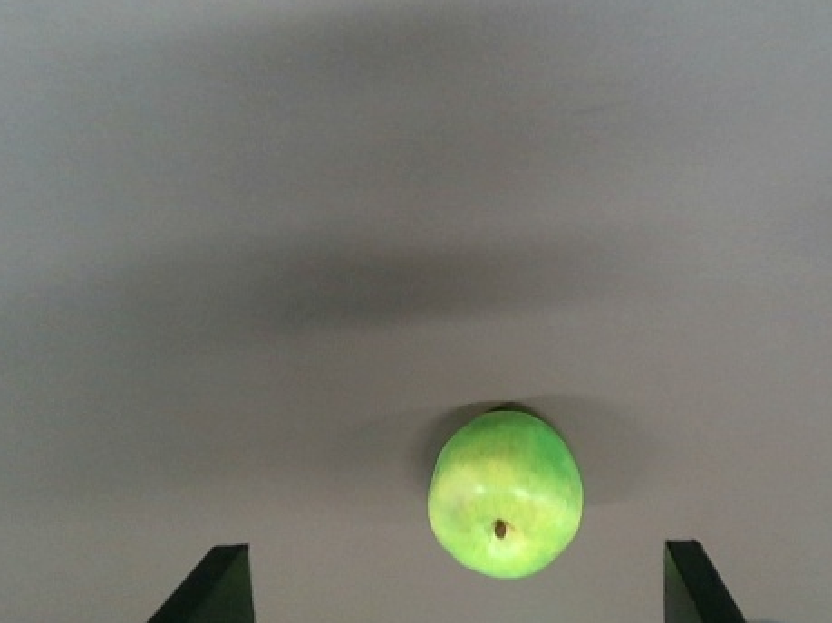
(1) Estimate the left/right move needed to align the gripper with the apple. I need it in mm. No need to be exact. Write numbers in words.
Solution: Right: thirteen millimetres
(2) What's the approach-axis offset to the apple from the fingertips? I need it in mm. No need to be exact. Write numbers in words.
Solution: One hundred seventy-three millimetres
